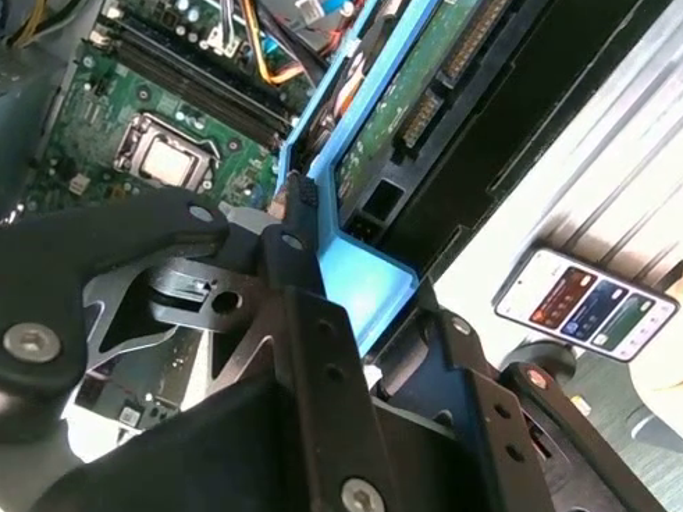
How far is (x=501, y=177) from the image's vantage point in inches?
4.98

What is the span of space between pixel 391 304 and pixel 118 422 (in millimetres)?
286

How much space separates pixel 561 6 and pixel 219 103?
1.069ft

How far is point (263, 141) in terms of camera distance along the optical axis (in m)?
0.415

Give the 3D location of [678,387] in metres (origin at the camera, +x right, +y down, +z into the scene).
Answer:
(0.379, 0.149, 0.636)

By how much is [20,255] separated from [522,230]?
1.501 feet

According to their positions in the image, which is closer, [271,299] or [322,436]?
[322,436]

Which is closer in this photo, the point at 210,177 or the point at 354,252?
the point at 354,252

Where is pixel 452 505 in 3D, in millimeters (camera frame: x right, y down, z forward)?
(16, 35, 78)

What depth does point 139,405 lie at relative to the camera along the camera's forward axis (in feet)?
1.214

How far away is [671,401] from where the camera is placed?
2.172 ft

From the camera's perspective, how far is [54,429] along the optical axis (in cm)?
6.5

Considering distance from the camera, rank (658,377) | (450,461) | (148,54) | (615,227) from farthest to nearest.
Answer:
(658,377)
(615,227)
(148,54)
(450,461)

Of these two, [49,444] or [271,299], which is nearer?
[49,444]

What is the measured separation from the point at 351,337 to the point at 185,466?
36 millimetres

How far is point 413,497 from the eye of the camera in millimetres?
76

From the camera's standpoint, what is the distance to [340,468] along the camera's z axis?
6.5 centimetres

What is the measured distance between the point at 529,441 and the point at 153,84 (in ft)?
1.258

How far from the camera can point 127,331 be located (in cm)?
10.0

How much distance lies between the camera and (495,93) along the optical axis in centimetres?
11.9

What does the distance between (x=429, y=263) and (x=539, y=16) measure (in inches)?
2.29

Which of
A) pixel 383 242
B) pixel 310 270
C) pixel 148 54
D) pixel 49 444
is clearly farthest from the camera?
pixel 148 54

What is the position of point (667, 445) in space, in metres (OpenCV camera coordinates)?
(0.451, 0.264, 0.780)
